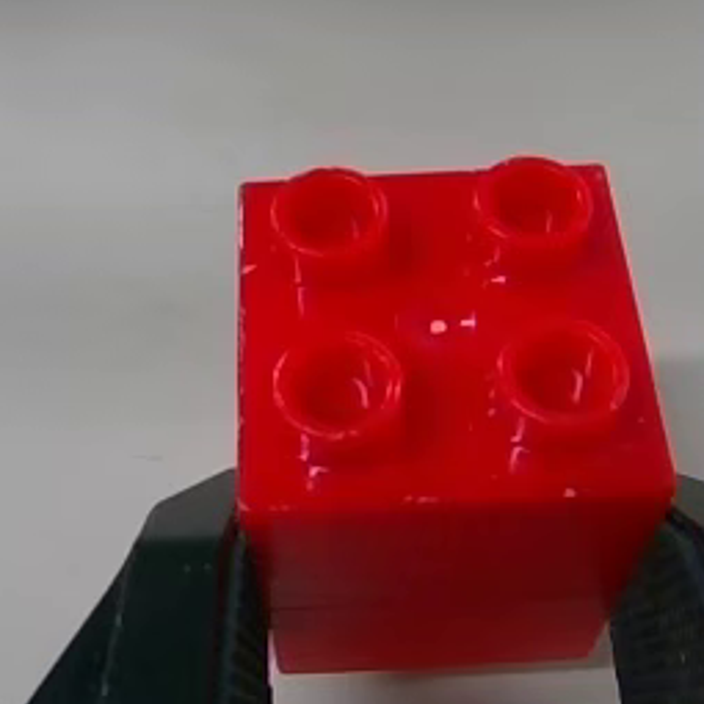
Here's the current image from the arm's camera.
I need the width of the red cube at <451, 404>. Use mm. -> It's about 30mm across.
